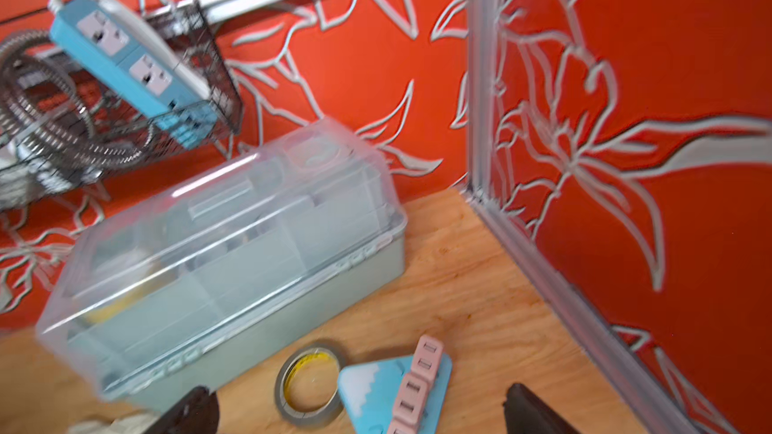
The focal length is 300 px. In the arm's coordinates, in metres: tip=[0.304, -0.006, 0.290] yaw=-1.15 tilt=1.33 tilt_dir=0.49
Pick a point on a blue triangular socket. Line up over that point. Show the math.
Blue triangular socket: pixel (370, 386)
Spot straight below the gripper: below the image
Gap right in the image ~ -0.050 m
Gap up in the image ~ 0.109 m
Image right, in the arm's axes = (cos(yaw), sin(yaw)) = (cos(-1.15), sin(-1.15)) = (0.408, -0.913)
Image up, in the arm's axes = (-sin(yaw), cos(yaw)) = (0.913, 0.408)
Move = gap right * image right + gap up * image up = -0.050 * (0.408, -0.913) + 0.109 * (0.913, 0.408) = (0.079, 0.090) m
Target = tip + move = (0.304, -0.006) + (0.079, 0.090) = (0.383, 0.084) m
Distance to move = sqrt(0.079**2 + 0.090**2) = 0.120 m
Lined up before moving (within 0.02 m)? 0.120 >= 0.02, so no
